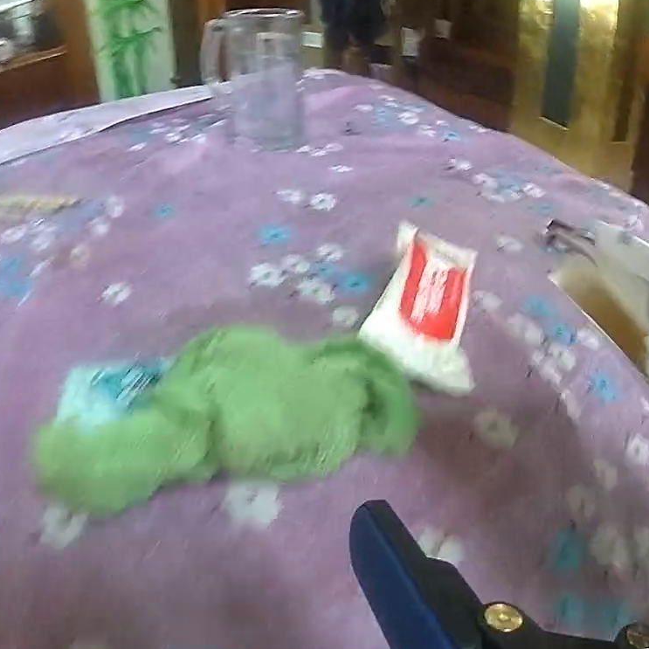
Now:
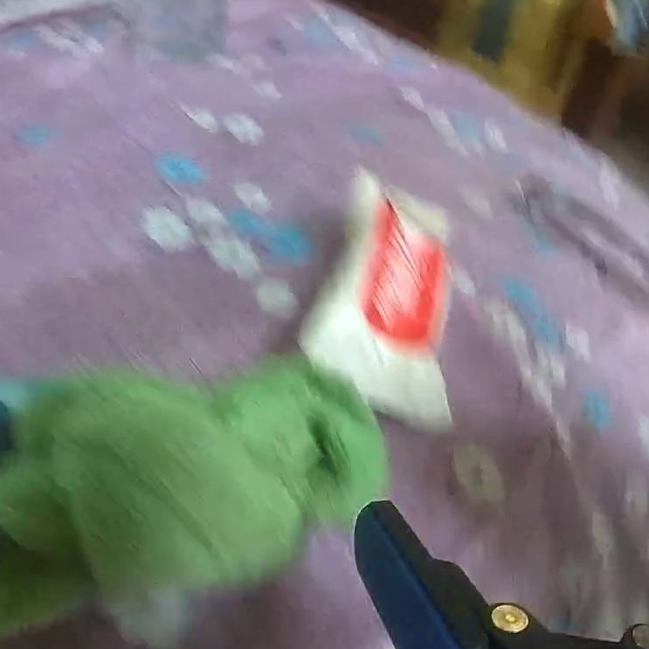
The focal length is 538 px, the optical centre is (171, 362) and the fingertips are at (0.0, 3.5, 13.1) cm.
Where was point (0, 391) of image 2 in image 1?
[154, 364]
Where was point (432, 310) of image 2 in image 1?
[457, 316]
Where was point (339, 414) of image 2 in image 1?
[381, 379]
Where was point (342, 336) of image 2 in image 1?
[387, 332]
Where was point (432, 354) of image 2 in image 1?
[457, 346]
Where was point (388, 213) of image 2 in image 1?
[418, 248]
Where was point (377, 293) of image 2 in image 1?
[412, 304]
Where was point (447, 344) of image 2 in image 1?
[471, 340]
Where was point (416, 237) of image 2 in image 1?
[442, 265]
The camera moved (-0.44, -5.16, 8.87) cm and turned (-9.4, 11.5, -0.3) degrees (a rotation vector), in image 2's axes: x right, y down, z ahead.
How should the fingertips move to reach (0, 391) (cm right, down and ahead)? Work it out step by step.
Same point in image 1: (154, 364)
Lens distortion: small
Corrected for the turn = (154, 364) rotated by (9.4, -11.5, 0.3) degrees = (43, 273)
Shift in y = 273 − 391 = -118 px
Pixels from centre = 273 − 362 = -89 px
Depth = (focal length × move down − pixels from centre × move ahead) / shift = (538 × (-5.16) − (-89) × 8.87) / (-118) = (-2776.08 − (-789.43)) / (-118) = -1986.65 / (-118) = 16.8 cm
Right of the camera ≈ -5.6 cm
Down from the camera ≈ 1.0 cm
From the fingertips = (right, down, depth) − fingertips = (-5.6, 1.0, 16.8) − (0.0, 3.5, 13.1) = (-5.6, -2.5, 3.7) cm
Between the fingers? no
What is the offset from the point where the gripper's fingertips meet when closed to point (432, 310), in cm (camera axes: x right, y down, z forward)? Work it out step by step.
Same point in image 1: (457, 316)
Lens distortion: too large to triangulate
Depth ≈ 20.3 cm
Right of the camera ≈ 10.8 cm
Down from the camera ≈ -2.1 cm
From the fingertips = (right, down, depth) − fingertips = (10.8, -2.1, 20.3) − (0.0, 3.5, 13.1) = (10.8, -5.6, 7.2) cm
Between the fingers? no
